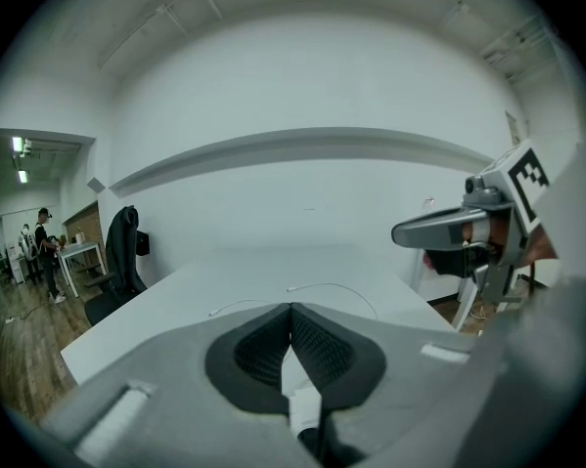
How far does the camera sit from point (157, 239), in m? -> 1.201 meters
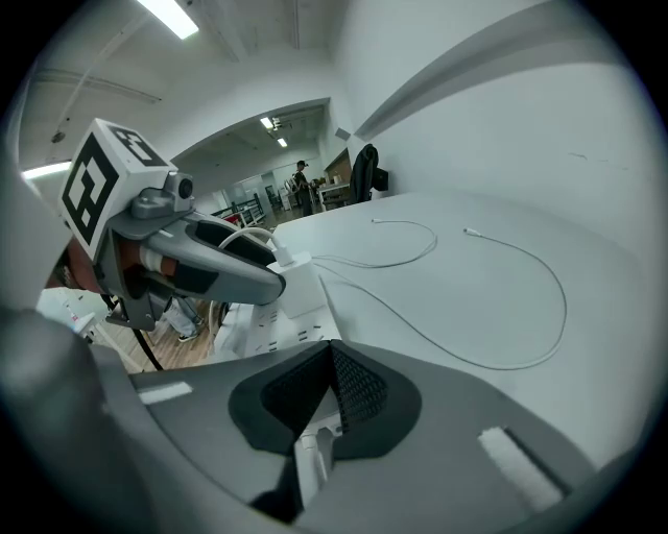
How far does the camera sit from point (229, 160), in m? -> 4.152 meters
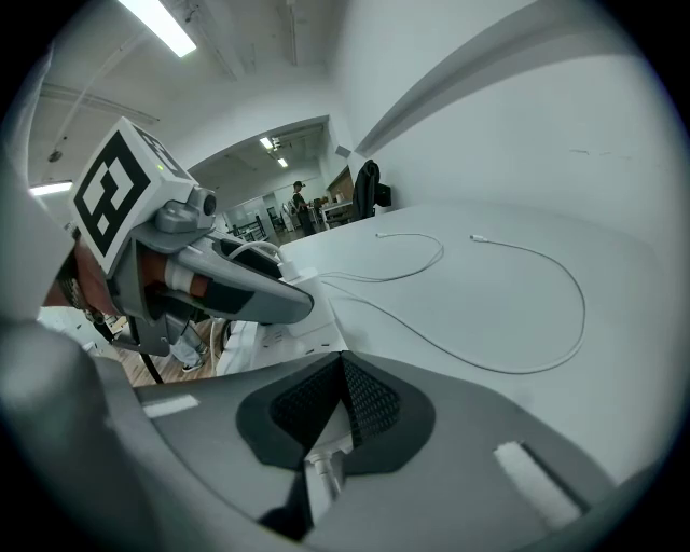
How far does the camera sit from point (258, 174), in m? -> 4.185 meters
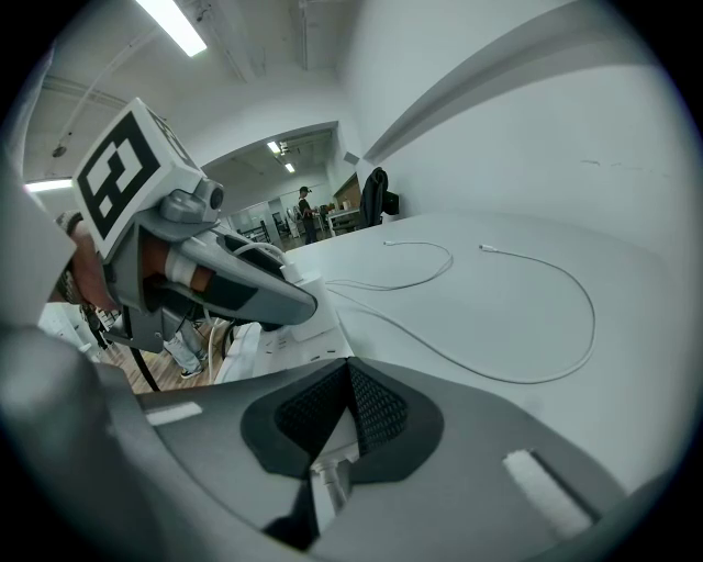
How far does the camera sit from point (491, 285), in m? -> 0.193 meters
